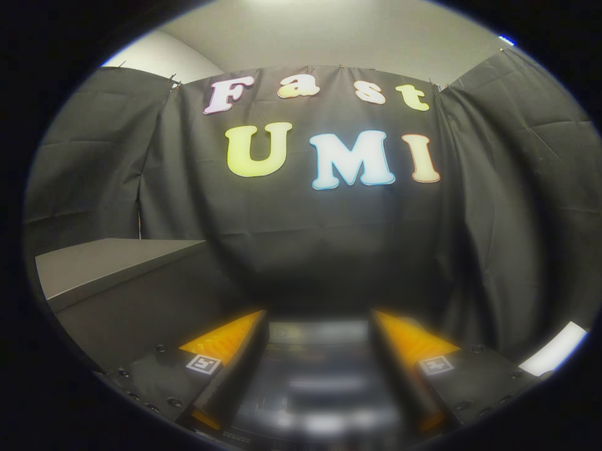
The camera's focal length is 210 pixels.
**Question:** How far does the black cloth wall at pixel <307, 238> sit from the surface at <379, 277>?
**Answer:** Approximately 367 millimeters

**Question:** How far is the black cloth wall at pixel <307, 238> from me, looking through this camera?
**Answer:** Approximately 819 millimeters

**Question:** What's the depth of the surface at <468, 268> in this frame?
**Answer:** Approximately 672 millimeters

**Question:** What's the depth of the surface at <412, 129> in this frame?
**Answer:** Approximately 830 millimeters

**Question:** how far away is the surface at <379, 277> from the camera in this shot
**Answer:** Approximately 813 millimeters

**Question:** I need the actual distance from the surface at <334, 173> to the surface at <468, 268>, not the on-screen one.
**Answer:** Approximately 777 millimeters

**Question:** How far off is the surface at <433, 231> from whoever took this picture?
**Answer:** Approximately 814 millimeters

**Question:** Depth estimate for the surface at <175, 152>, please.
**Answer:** Approximately 822 millimeters

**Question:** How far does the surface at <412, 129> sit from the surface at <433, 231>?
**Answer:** Approximately 604 millimeters

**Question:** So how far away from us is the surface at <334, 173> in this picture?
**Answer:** Approximately 819 millimeters

